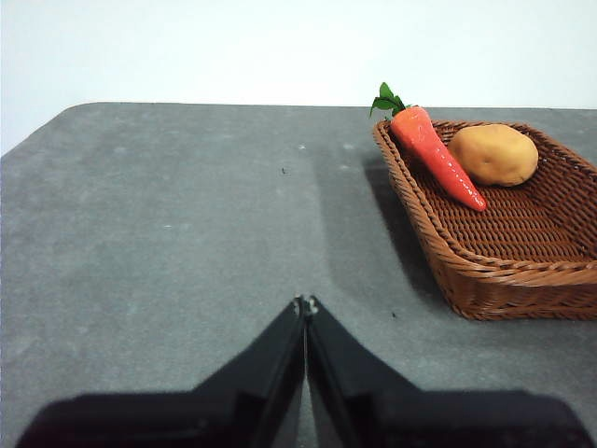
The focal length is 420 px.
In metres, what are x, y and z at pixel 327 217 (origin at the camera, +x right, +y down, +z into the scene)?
(0.022, -0.007, 0.415)

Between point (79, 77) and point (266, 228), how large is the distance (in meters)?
0.49

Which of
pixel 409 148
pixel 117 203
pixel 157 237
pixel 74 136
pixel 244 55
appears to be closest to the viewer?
pixel 157 237

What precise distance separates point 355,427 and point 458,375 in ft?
0.73

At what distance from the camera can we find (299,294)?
31.8 cm

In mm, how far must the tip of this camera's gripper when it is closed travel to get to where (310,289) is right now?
191

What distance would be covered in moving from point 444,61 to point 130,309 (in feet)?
2.13

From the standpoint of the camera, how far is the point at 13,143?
723 millimetres

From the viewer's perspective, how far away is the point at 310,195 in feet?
1.48

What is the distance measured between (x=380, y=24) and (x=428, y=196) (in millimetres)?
376

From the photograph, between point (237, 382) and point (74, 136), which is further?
point (74, 136)

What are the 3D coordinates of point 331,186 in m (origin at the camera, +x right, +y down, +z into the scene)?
(0.029, -0.043, 0.474)

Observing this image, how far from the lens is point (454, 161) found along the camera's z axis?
1.403 feet

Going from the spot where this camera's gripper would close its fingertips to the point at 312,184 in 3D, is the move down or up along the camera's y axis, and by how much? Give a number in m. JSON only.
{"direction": "up", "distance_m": 0.072}

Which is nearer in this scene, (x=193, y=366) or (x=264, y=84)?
(x=193, y=366)

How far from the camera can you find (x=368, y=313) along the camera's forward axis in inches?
11.99

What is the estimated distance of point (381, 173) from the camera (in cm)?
50.8

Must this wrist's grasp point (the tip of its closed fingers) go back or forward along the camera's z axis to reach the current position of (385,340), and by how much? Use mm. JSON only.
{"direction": "forward", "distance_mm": 151}

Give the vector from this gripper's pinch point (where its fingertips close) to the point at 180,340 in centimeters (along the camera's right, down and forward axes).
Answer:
(-8.1, 4.8, 14.2)

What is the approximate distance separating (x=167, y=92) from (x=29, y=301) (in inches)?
19.33

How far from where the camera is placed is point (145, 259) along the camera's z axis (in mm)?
344

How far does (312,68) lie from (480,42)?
0.28m

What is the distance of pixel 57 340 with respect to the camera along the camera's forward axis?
0.888ft

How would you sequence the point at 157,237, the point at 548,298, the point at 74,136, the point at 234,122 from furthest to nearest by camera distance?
the point at 234,122
the point at 74,136
the point at 157,237
the point at 548,298

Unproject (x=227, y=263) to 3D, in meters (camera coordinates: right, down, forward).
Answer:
(-0.064, 0.032, 0.346)

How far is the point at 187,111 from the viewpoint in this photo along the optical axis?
68.4cm

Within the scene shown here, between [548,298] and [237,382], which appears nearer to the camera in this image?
[237,382]
